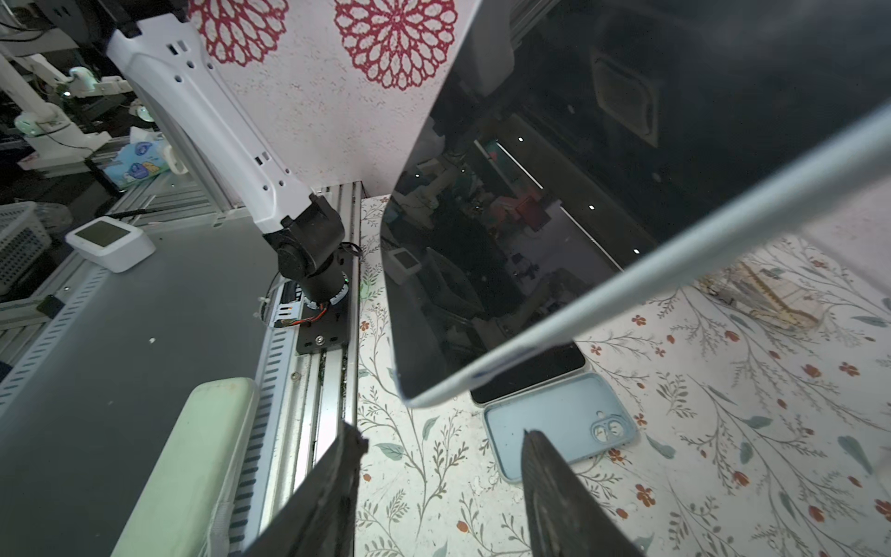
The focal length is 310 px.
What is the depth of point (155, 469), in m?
0.302
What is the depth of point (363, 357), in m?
0.415
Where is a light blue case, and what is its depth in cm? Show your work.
Pixel: (573, 409)
Endpoints: (492, 446), (620, 402)
Size in the image = √((620 - 492)² + (446 - 402)²) = 135 px
Real size ≈ 15.1 cm
Depth = focal length × real size / size in the image = 310 × 15.1 / 135 = 34.7 cm
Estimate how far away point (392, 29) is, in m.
0.540
